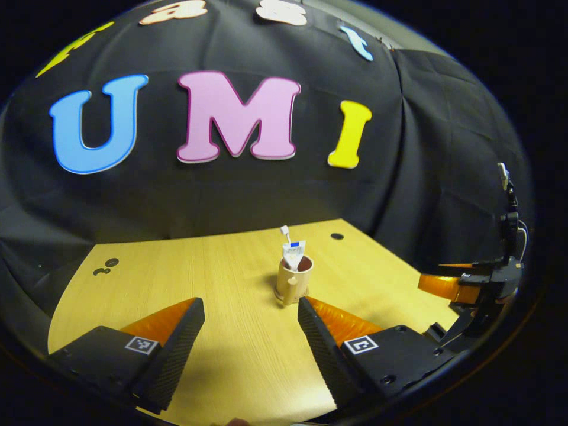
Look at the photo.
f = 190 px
Question: Is the spot at pixel x=344, y=216 in excess of 200 cm from the lens? Answer in JSON.
Answer: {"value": false}

Question: What is the distance between the camera and the spot at pixel x=320, y=106? Report lengths in centimeters. Answer in JSON.
Answer: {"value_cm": 51.5}

Question: what depth is the spot at pixel x=355, y=160 at
Report lengths in centimeters. Answer in JSON.
Answer: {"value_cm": 66.7}

Question: What distance is there between the spot at pixel x=110, y=190 and the spot at pixel x=261, y=354? Report lengths in centimeters. Answer in JSON.
Answer: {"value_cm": 61.8}

Question: Would the spot at pixel x=110, y=190 be farther from the viewpoint than the spot at pixel x=261, y=354? Answer in JSON.
Answer: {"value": true}

Question: Need depth of the spot at pixel x=306, y=113 from the camera. Report lengths in centimeters. Answer in JSON.
Answer: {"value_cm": 51.4}

Question: Checking: how far is the spot at pixel x=355, y=160 from the spot at pixel x=344, y=216? Report lengths in centimeters. Answer in JSON.
Answer: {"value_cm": 28.7}

